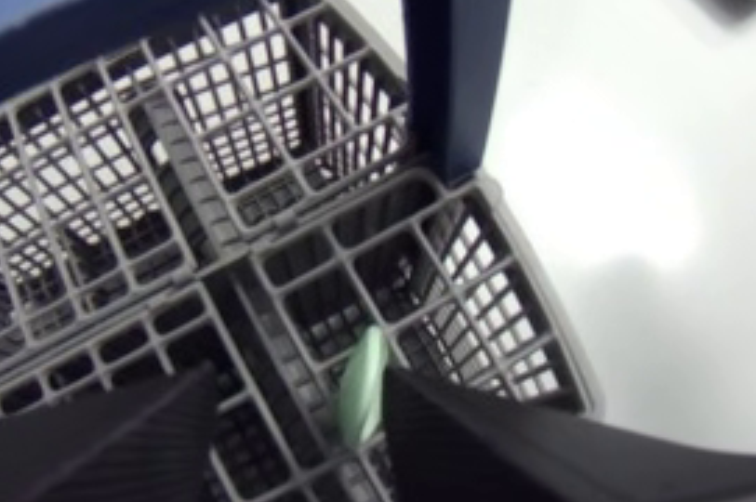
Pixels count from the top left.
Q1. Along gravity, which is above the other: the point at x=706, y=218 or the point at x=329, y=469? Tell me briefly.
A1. It's the point at x=329, y=469.

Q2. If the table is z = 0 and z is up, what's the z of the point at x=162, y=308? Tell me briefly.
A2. It's 12.2 centimetres up.

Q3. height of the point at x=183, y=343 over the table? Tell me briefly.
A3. Its height is 11.9 centimetres.

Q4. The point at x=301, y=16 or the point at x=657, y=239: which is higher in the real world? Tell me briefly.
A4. The point at x=301, y=16 is higher.

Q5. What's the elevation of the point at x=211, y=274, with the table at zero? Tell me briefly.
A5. It's 12.2 centimetres up.

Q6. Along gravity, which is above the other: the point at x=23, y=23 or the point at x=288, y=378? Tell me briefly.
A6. It's the point at x=23, y=23.

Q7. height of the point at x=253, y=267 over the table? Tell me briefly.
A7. Its height is 12.2 centimetres.

